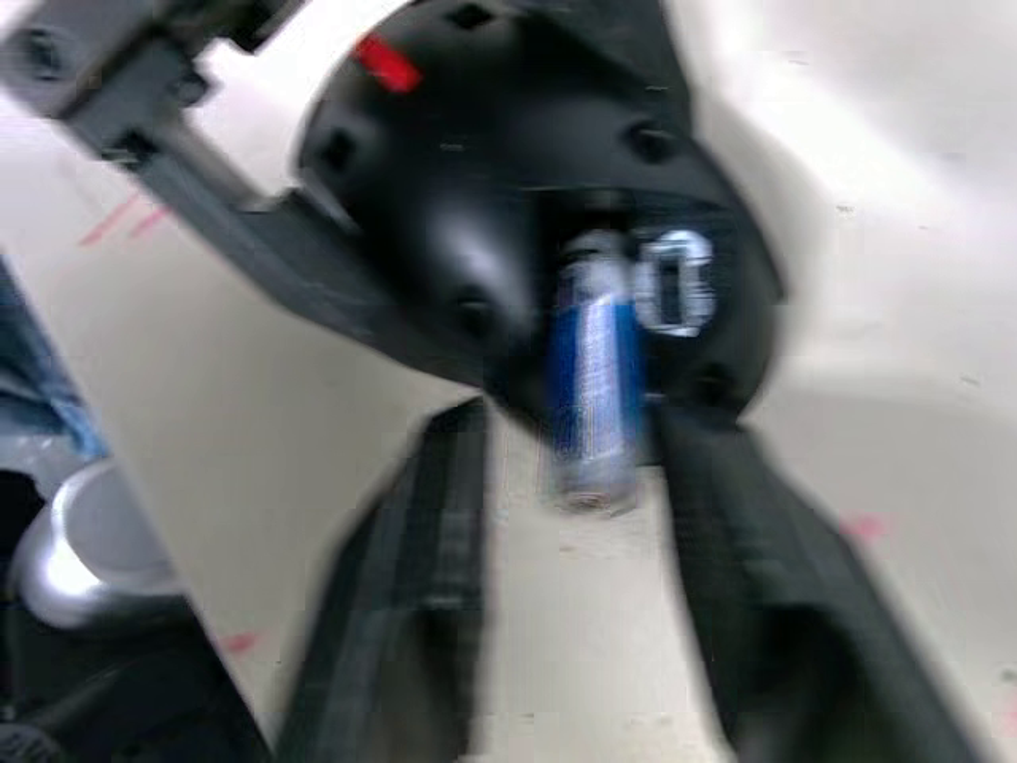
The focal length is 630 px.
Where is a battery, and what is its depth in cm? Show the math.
Pixel: (595, 364)
Edge pixels: (549, 370), (642, 370)
Apparent span = 642 - 549 = 93 px
True span ≈ 1.5 cm
Distance from the camera = focal length * true span / apparent span = 630 * 1.5 / 93 = 10.2 cm
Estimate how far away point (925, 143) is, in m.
0.121
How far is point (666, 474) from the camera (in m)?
0.084
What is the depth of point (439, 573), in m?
0.063
